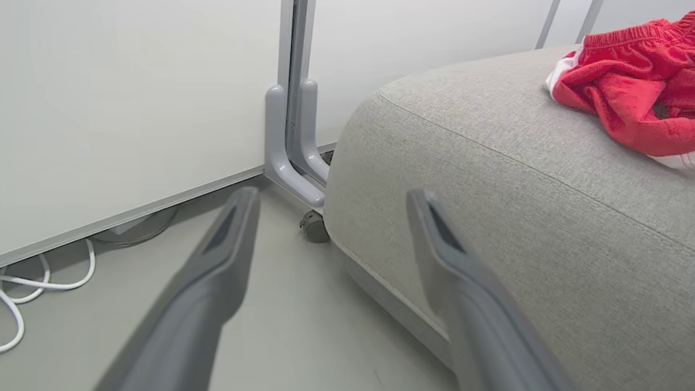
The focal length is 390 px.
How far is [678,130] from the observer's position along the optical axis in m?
0.300

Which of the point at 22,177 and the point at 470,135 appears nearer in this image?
the point at 470,135

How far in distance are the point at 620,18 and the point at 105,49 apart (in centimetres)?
139.0

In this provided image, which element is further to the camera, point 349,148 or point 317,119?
point 317,119

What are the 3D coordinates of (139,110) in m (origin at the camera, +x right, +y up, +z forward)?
(-0.295, 0.121, 0.543)

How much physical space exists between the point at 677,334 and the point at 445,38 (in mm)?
862

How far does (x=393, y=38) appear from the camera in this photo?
33.17 inches

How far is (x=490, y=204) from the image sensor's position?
360mm

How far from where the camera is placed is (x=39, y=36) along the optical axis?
0.419 metres

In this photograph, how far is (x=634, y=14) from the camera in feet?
3.684

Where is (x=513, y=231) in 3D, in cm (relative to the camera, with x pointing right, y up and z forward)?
(14.8, -3.2, 34.8)

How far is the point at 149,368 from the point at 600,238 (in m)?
0.335

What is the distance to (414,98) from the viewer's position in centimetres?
44.8

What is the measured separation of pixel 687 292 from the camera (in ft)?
0.887

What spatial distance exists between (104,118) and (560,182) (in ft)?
1.804

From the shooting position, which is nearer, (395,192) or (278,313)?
(395,192)

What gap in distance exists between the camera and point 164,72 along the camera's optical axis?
21.30 inches

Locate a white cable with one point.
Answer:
(13, 296)
